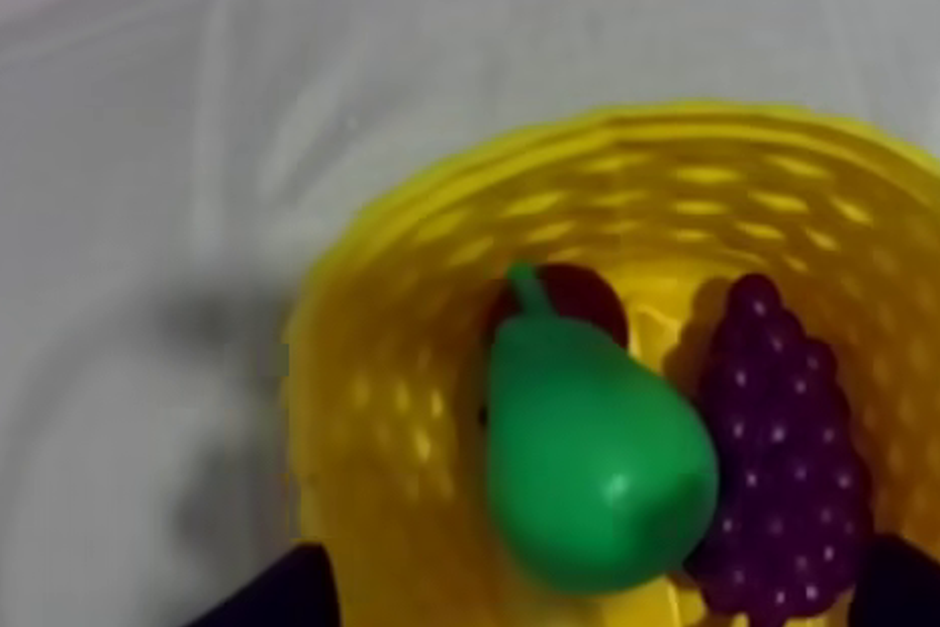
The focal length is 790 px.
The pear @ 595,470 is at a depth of 22 cm.
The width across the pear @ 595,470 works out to 7 cm.
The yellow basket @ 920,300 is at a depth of 21 cm.
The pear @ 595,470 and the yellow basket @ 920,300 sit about 11 cm from each other.
